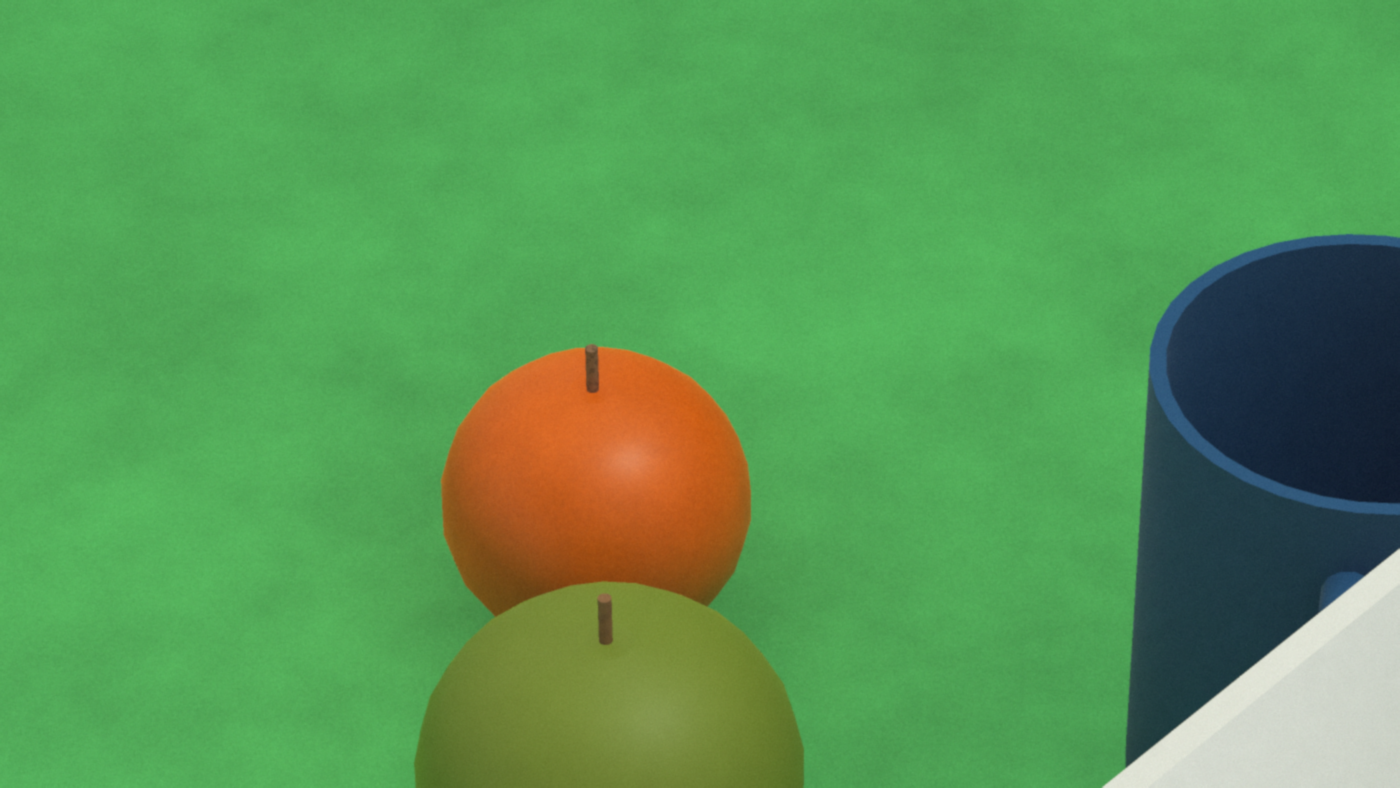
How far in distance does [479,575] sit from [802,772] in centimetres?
8.9

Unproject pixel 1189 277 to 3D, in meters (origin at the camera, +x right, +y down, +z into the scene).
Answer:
(0.106, -0.025, 1.070)

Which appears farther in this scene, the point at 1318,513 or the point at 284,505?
the point at 284,505

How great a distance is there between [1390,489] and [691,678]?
157 millimetres

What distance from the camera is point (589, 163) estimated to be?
1.10 meters

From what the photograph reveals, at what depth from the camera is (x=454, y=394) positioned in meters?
1.04

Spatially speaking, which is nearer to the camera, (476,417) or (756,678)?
(756,678)

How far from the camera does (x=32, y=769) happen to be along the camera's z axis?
37.54 inches

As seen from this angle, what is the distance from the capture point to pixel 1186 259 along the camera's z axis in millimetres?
1075

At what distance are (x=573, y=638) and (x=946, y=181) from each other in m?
0.24

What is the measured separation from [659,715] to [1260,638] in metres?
0.11

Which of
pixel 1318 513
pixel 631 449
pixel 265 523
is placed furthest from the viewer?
pixel 265 523

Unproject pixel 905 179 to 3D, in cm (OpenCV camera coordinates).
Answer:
(4.6, -4.8, 109.8)

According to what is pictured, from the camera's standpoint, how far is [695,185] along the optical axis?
1097mm

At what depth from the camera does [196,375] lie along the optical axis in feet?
3.44

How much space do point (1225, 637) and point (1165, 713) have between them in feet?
0.10

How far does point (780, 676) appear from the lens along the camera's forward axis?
972 mm

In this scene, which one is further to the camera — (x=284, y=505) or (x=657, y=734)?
(x=284, y=505)

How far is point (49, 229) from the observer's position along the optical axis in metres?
1.09

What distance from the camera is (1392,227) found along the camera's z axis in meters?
1.08

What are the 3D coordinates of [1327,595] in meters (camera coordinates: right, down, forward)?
(0.110, 0.035, 0.863)

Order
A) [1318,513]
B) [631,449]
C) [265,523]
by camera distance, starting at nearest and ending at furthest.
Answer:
[1318,513] → [631,449] → [265,523]

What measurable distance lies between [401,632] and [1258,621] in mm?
189
